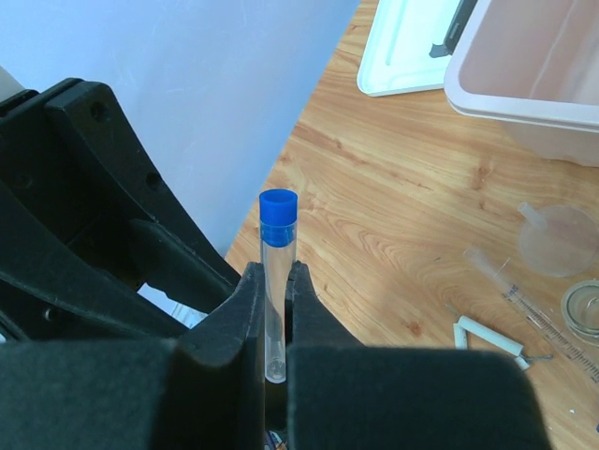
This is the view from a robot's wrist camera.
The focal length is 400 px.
Question: In this picture, how far from the camera is the spot at pixel (182, 272), in inches?
Answer: 6.7in

Question: please estimate depth for the spot at pixel (385, 322)
[inches]
Answer: 17.2in

Question: The spot at pixel (437, 158) — depth, in inches?
Answer: 17.7in

